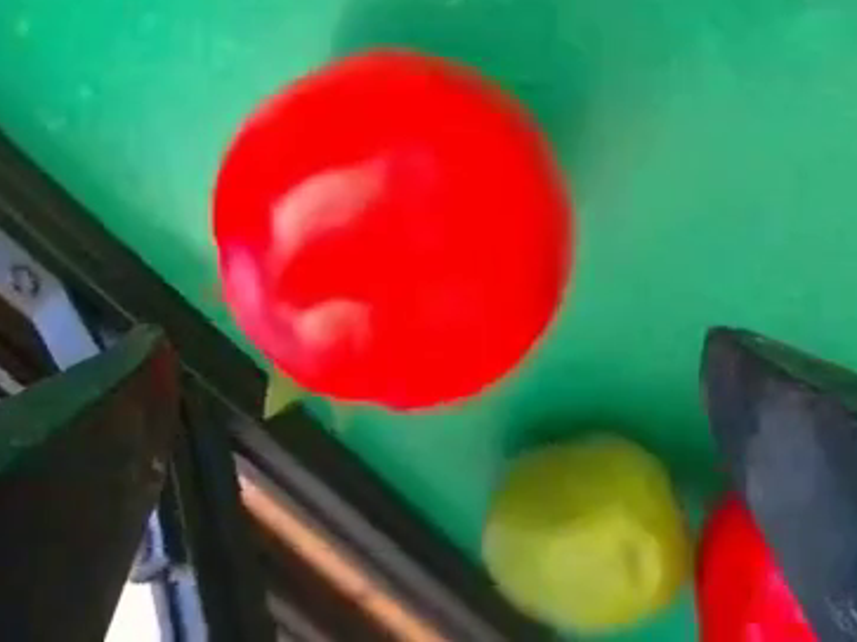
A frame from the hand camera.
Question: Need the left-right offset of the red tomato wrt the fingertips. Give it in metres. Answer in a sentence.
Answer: The arm's lateral step to align the jaws with the red tomato is 0.007 metres to the left.

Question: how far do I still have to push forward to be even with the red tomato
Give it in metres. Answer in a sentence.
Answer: The remaining forward travel before the fingers are even with the red tomato is 0.018 metres.

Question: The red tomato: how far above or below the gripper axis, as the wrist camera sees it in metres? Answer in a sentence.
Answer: In the tool frame, the up-or-down offset from the tool line to the red tomato is 0.013 metres up.

